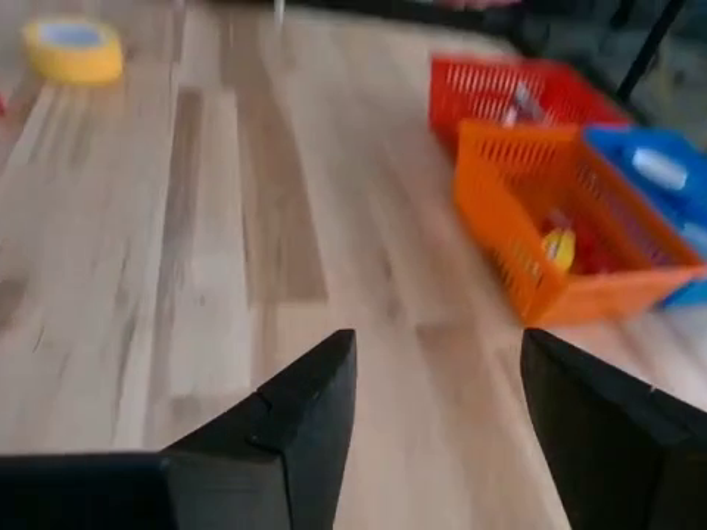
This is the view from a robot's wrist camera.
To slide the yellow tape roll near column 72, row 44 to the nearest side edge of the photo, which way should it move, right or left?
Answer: left
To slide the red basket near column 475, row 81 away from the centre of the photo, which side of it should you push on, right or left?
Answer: left
